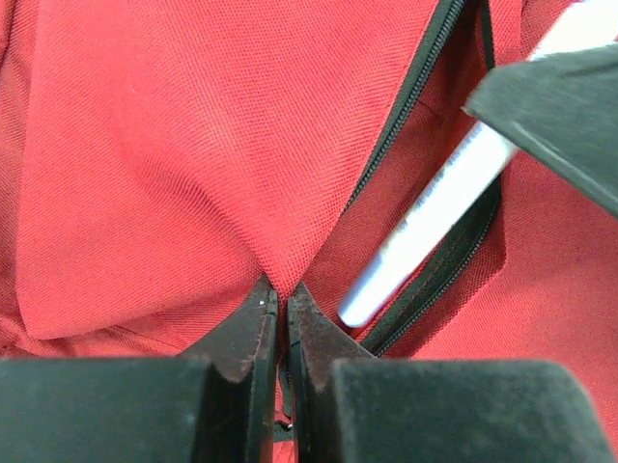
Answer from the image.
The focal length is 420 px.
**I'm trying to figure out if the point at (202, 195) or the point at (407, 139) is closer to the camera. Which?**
I'd say the point at (202, 195).

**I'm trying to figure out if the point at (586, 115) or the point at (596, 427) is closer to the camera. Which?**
I'd say the point at (596, 427).

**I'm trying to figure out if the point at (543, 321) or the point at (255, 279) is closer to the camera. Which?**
I'd say the point at (255, 279).

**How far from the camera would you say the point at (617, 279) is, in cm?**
I'd estimate 17.7 cm.

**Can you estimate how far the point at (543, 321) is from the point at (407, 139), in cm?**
My estimate is 9.9 cm.

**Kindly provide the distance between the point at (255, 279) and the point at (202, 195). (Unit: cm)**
I'd say 3.6 cm.

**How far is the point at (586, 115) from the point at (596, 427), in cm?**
Close to 9.4 cm.

